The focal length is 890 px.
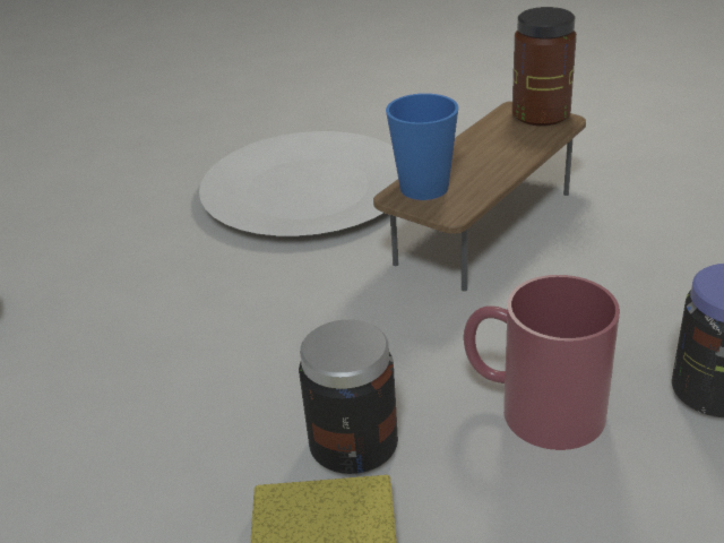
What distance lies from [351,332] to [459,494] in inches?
5.76

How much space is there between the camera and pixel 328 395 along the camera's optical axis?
2.110 ft

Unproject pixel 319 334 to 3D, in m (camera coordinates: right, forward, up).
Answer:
(-0.032, 0.671, -0.047)

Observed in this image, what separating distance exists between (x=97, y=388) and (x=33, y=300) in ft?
0.570

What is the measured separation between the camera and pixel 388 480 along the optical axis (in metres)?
0.653

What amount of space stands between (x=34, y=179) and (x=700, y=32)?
1.018 metres

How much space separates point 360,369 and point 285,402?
5.92 inches

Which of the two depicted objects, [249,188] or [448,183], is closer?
[448,183]

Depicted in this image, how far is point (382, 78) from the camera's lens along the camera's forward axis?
4.371 feet

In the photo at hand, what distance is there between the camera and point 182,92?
133.9 cm

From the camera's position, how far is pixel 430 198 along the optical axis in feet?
2.814

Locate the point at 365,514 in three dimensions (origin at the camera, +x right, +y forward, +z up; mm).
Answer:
(3, 629, -171)

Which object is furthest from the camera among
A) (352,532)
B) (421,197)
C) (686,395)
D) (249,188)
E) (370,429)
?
(249,188)

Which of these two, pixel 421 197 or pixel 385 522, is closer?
pixel 385 522

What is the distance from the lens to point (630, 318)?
2.716 ft

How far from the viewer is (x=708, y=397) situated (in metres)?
0.703

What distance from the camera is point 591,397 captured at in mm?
673
